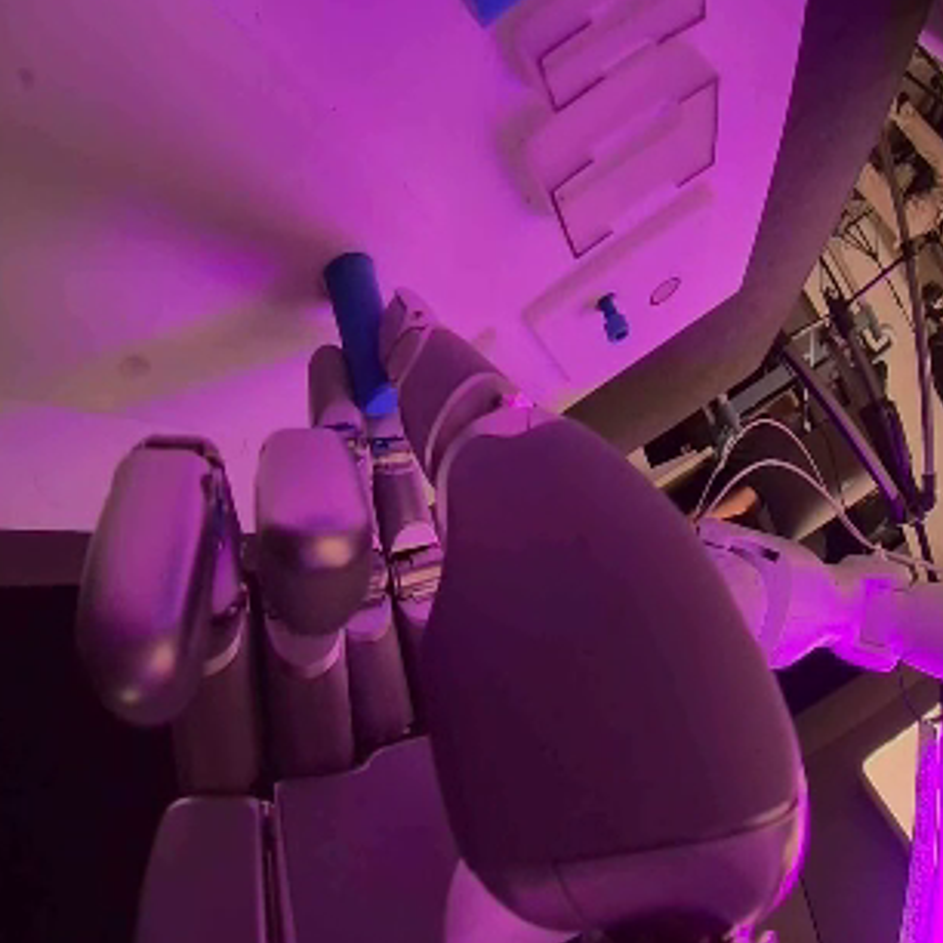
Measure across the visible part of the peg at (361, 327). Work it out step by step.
True size ≈ 4.5 cm
Endpoints: (343, 254), (380, 400)
Apparent size = √((380 − 343)² + (400 − 254)²) = 151 px
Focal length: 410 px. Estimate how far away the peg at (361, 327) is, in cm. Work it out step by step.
Distance = focal length × true size / apparent size = 410 × 4.5 / 151 = 12.2 cm
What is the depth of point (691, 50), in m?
0.092
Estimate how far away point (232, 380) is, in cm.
14.6
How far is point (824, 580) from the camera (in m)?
0.350
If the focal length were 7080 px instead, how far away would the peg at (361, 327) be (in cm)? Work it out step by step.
Distance = focal length × true size / apparent size = 7080 × 4.5 / 151 = 211.0 cm
